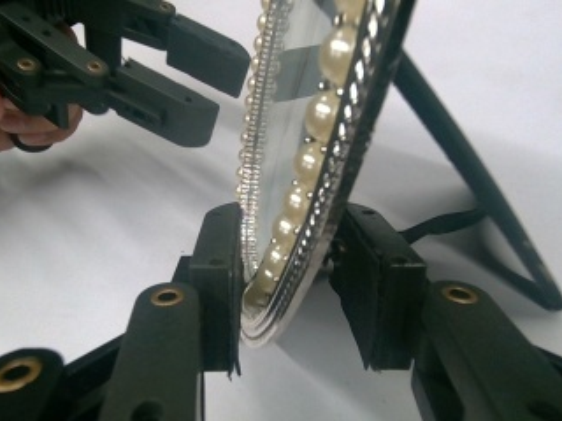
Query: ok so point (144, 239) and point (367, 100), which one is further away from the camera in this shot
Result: point (144, 239)
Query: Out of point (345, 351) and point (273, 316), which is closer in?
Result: point (273, 316)
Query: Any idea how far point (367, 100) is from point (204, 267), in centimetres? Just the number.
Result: 4.1
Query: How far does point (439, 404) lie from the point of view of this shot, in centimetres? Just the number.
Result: 6.7
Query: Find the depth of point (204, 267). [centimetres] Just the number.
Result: 7.1
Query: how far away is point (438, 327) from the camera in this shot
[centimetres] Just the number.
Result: 6.7
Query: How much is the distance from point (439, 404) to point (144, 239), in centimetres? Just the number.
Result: 16.6
